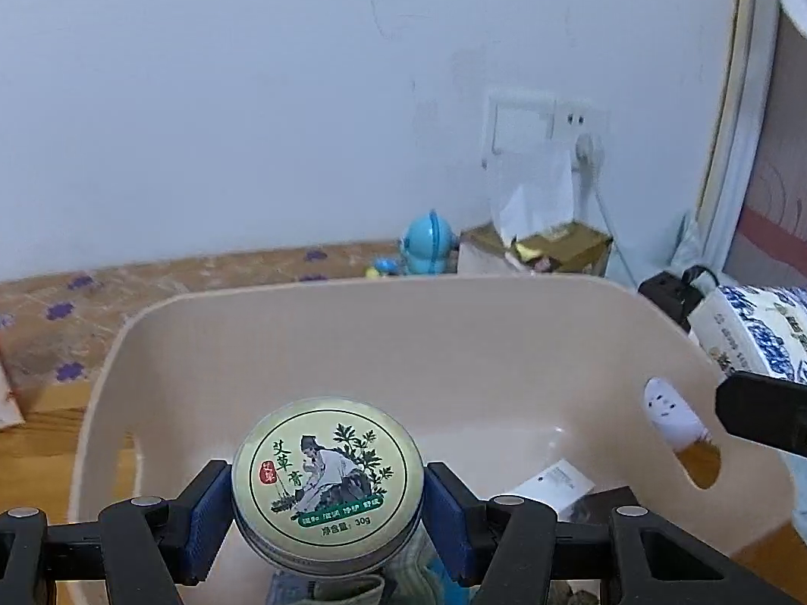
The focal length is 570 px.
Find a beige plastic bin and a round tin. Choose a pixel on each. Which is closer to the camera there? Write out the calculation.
Beige plastic bin: pixel (504, 378), depth ≈ 35.4 cm
Round tin: pixel (328, 478), depth ≈ 13.5 cm
Compare the depths: 13.5 < 35.4
Answer: round tin
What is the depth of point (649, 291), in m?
0.372
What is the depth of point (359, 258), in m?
0.599
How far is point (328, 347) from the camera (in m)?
0.325
